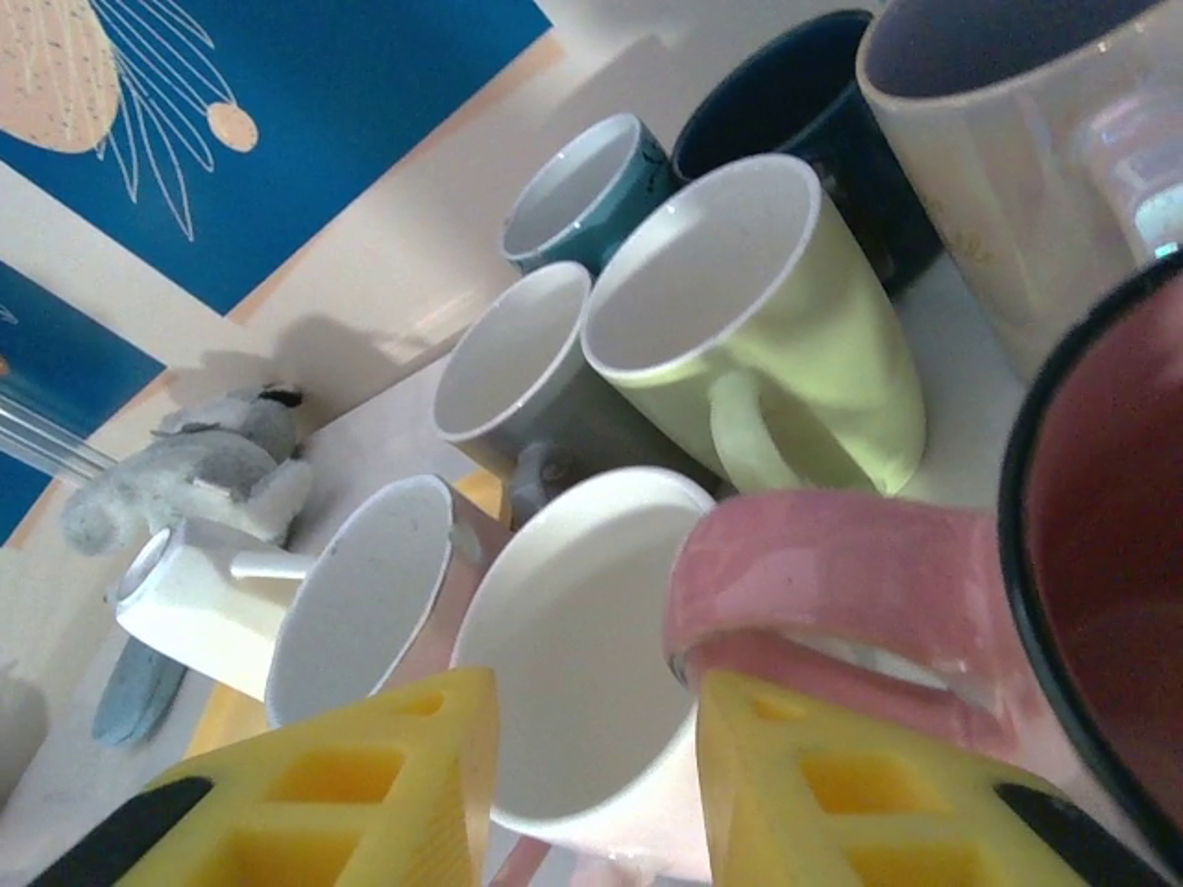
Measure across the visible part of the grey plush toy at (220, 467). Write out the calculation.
Real span ≈ 15.1 cm
Endpoints: (101, 475), (306, 462)
Span in pixels = √((306 − 101)² + (475 − 462)²) = 205 px
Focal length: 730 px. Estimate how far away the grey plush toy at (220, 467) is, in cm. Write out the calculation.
Depth = focal length × real span / span in pixels = 730 × 15.1 / 205 = 53.8 cm
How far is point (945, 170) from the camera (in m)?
0.156
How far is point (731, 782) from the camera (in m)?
0.074
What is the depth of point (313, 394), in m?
0.727
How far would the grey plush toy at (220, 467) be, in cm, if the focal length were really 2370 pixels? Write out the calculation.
Depth = focal length × real span / span in pixels = 2370 × 15.1 / 205 = 174.6 cm
